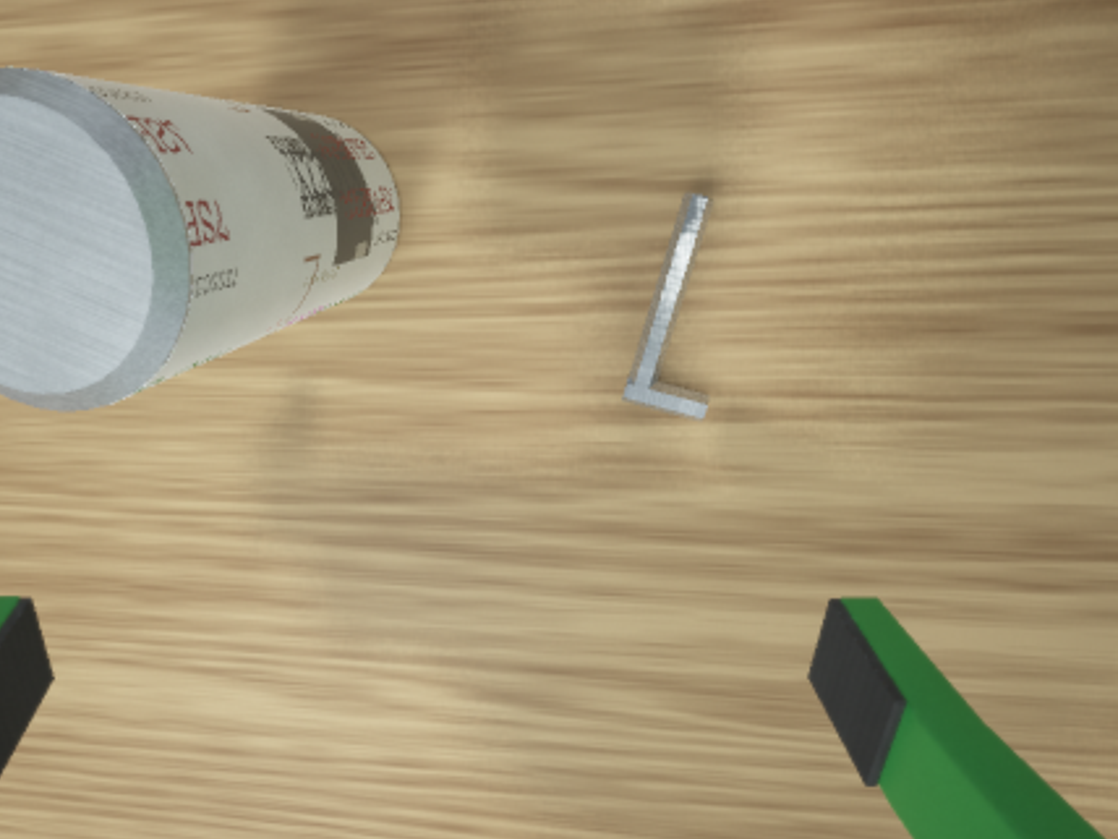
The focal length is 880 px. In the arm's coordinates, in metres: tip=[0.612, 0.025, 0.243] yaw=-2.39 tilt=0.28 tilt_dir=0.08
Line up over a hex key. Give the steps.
Hex key: at (667, 314)
Going straight down, the gripper lands at: (554, 371)
Gap right in the picture ~ 0.031 m
Gap up in the picture ~ 0.019 m
Picture right, in the arm's axes = (cos(yaw), sin(yaw)) = (cos(-2.39), sin(-2.39)) = (-0.731, -0.683)
Picture up, in the arm's axes = (-sin(yaw), cos(yaw)) = (0.683, -0.731)
Move = gap right * picture right + gap up * picture up = 0.031 * (-0.731, -0.683) + 0.019 * (0.683, -0.731) = (-0.010, -0.035) m
Goal = tip + move = (0.612, 0.025) + (-0.010, -0.035) = (0.602, -0.010) m
Length of the move = sqrt((-0.010)**2 + (-0.035)**2) = 0.036 m
Lined up before moving (within 0.02 m)? 0.036 >= 0.02, so no
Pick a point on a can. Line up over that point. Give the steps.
Can: at (124, 228)
Going straight down, the gripper lands at: (554, 371)
Gap right in the picture ~ -0.054 m
Gap up in the picture ~ 0.048 m
Picture right, in the arm's axes = (cos(yaw), sin(yaw)) = (cos(-2.39), sin(-2.39)) = (-0.731, -0.683)
Picture up, in the arm's axes = (-sin(yaw), cos(yaw)) = (0.683, -0.731)
Move = gap right * picture right + gap up * picture up = -0.054 * (-0.731, -0.683) + 0.048 * (0.683, -0.731) = (0.072, 0.002) m
Goal = tip + move = (0.612, 0.025) + (0.072, 0.002) = (0.684, 0.027) m
Length of the move = sqrt(0.072**2 + 0.002**2) = 0.072 m
Lined up before moving (within 0.02 m)? 0.072 >= 0.02, so no
